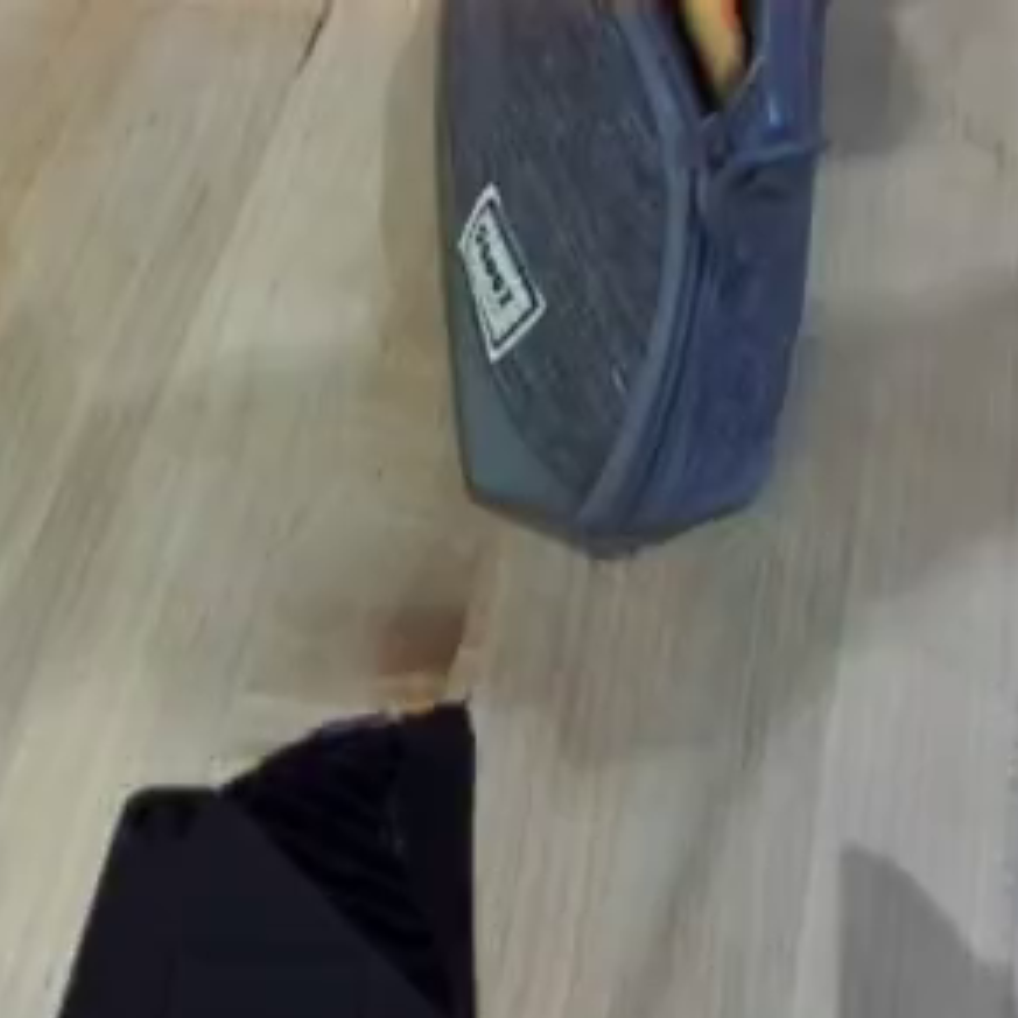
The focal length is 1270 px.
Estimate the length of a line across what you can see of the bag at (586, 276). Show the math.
True size: about 8.6 cm
Edge pixels: (446, 276), (806, 276)
Size in the image = 806 - 446 = 360 px
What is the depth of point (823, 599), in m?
0.322
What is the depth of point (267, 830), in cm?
13.2
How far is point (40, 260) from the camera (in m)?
0.342
